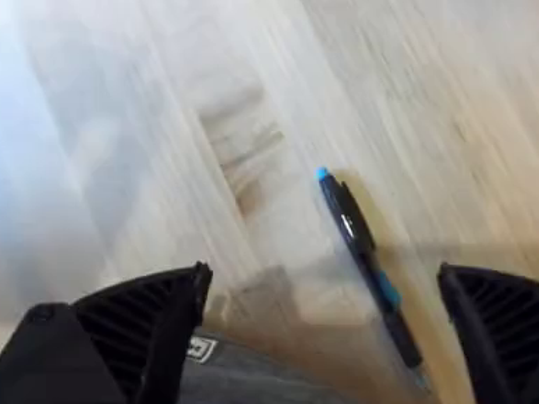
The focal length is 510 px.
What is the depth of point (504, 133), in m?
0.315
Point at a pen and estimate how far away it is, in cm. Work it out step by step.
Position in the image: (365, 262)
Opposite edges: (325, 169), (420, 365)
Size in the image = sqrt((420 - 325)**2 + (365 - 169)**2) = 218 px
Real size ~ 13.2 cm
Depth = focal length * real size / size in the image = 510 * 13.2 / 218 = 30.9 cm
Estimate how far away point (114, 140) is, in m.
0.339
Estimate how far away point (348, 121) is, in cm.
32.5
